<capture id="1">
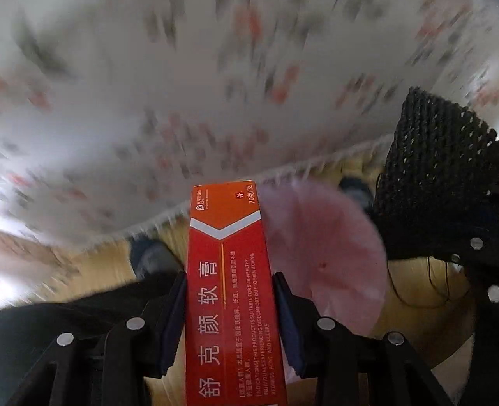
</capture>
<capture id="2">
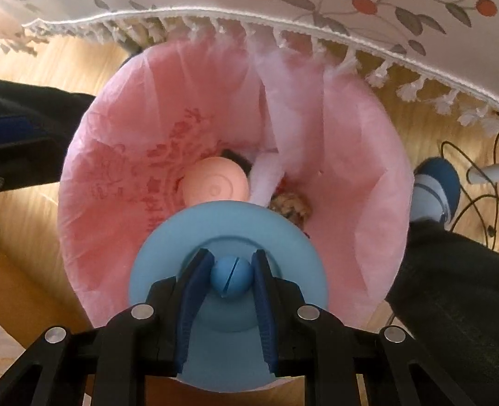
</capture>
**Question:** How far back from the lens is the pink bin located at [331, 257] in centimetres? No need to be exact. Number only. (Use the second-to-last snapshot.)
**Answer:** 43

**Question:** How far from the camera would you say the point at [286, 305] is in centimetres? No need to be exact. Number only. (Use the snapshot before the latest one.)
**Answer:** 9

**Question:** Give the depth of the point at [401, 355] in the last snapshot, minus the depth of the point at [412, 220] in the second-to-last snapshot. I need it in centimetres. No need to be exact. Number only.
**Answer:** -5

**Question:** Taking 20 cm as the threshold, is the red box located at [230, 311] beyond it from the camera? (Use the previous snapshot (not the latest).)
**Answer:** nope

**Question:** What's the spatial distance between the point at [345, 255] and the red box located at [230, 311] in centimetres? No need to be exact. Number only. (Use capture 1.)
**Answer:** 34

